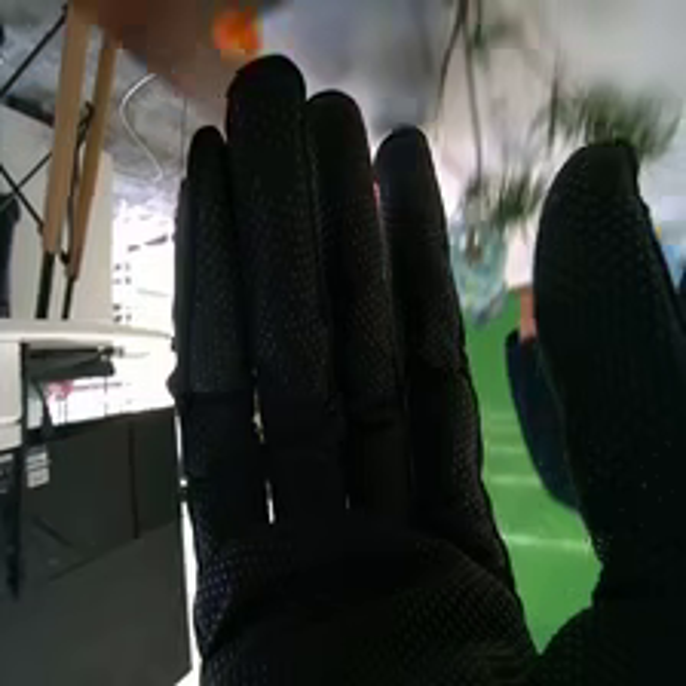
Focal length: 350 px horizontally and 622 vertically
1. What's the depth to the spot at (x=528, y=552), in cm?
Approximately 132.9 centimetres.
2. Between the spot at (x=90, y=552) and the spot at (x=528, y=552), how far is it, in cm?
roughly 138.9 centimetres
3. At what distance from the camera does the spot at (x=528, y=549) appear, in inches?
Somewhere near 52.3 inches.
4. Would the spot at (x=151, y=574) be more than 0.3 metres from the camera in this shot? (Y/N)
Y.
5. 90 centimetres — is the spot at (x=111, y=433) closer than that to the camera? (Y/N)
Y.
